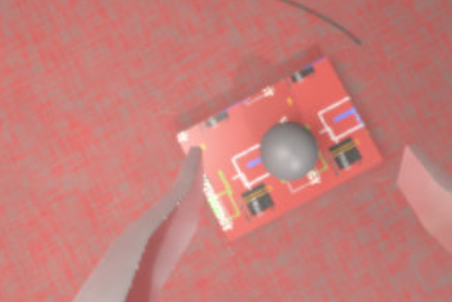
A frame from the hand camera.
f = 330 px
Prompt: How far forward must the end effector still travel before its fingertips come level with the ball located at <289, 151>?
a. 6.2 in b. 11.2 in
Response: a

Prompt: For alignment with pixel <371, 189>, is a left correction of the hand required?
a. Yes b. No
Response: b

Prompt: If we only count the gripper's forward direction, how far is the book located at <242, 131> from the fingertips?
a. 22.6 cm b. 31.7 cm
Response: a

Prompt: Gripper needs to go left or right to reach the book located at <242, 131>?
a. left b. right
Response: a

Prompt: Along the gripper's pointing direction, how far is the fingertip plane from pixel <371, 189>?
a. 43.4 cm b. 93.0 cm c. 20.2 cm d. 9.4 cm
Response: c

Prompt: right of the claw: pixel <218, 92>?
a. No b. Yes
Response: a

